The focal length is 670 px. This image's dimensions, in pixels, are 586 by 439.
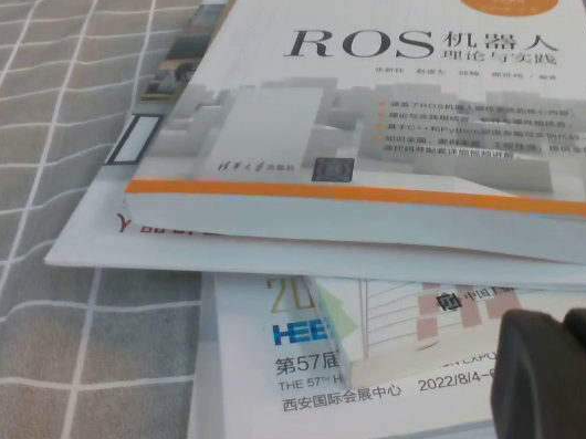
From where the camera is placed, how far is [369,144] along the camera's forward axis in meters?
0.269

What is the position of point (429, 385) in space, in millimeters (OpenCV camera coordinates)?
(48, 58, 236)

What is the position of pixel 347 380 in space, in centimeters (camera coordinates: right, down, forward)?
(1.9, 5.7, 23.7)

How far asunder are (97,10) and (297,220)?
1.217 feet

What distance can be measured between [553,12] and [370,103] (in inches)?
4.92

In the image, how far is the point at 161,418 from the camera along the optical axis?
25.3cm

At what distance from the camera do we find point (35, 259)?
32.2 centimetres

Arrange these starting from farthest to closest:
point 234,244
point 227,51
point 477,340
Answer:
point 227,51
point 234,244
point 477,340

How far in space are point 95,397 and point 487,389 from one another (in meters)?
0.147

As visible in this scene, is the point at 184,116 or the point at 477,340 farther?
the point at 184,116

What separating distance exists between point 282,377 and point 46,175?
0.206 metres

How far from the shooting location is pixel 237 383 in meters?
0.244

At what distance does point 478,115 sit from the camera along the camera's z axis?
27.9 centimetres

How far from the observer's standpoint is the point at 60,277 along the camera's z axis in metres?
0.309

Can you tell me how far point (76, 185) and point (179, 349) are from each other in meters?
0.132

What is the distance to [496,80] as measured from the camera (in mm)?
298

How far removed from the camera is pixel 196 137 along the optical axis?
0.287m

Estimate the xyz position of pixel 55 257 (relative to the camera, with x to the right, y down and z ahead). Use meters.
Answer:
(-0.097, 0.015, 0.276)

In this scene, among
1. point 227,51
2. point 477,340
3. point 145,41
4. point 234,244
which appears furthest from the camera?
point 145,41

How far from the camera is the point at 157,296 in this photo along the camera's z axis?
0.300 meters

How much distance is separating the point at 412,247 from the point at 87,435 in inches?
5.50

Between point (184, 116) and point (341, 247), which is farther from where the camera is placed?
point (184, 116)

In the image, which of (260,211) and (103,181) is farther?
(103,181)
